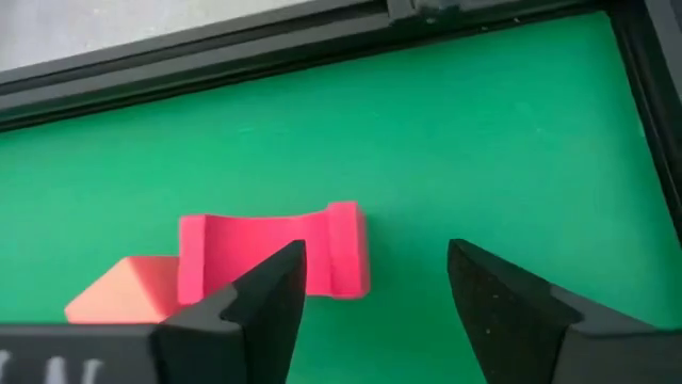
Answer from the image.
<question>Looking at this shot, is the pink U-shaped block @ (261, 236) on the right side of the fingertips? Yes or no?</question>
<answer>No</answer>
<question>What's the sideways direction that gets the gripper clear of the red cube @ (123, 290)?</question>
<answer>Right</answer>
